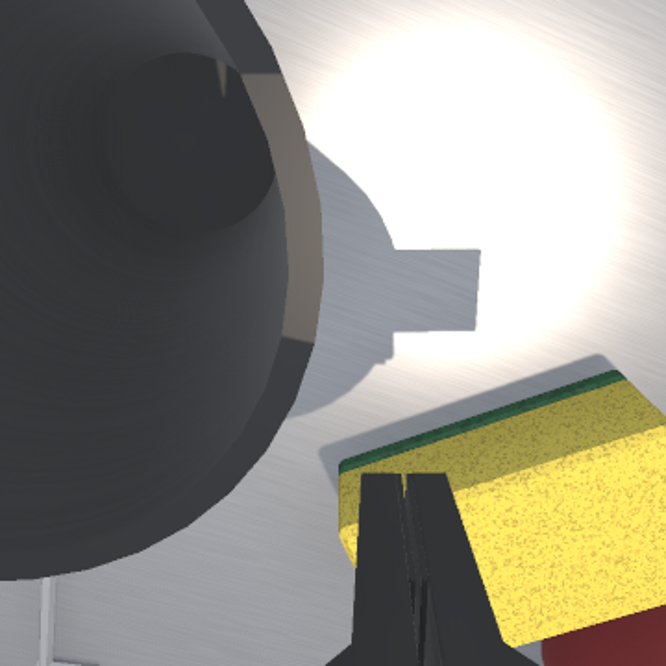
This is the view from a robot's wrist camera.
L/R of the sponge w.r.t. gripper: Right.
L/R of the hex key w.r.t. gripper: Left.
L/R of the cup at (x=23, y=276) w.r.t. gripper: Left.
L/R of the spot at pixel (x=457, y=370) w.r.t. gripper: Right.
